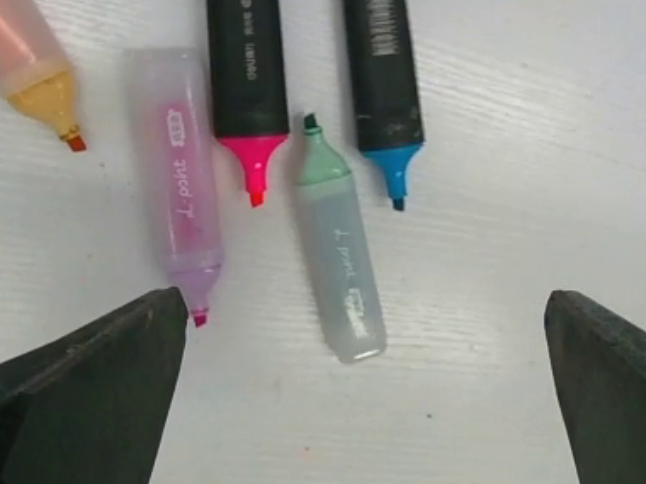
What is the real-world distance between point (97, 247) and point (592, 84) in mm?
218

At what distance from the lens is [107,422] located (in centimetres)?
11.7

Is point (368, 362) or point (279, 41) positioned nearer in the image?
point (279, 41)

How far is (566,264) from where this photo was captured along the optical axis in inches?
12.08

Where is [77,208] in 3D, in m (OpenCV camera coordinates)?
(-0.087, -0.012, 0.246)

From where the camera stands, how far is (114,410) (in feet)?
0.391

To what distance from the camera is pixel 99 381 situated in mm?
114

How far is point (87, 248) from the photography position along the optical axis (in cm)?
25.1

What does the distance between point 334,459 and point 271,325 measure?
72 mm

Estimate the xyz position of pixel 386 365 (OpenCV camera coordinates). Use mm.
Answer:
(29, 55, 295)

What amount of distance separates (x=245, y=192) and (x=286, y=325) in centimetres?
5.8

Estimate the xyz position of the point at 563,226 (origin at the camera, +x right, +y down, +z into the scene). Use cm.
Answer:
(11.2, -0.7, 30.1)

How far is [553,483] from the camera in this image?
33.7 cm

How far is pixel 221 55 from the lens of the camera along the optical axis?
9.22 inches

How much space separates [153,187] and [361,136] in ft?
0.260

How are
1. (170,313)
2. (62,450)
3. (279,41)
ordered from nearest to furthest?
(62,450), (170,313), (279,41)

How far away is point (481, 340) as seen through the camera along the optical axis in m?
0.304

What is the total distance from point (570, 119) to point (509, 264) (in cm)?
7.1

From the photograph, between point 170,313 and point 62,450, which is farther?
point 170,313

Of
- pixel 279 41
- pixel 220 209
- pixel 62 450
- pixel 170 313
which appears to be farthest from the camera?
pixel 220 209

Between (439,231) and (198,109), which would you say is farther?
(439,231)

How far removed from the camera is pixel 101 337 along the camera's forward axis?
0.117 meters

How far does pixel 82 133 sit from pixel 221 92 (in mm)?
51
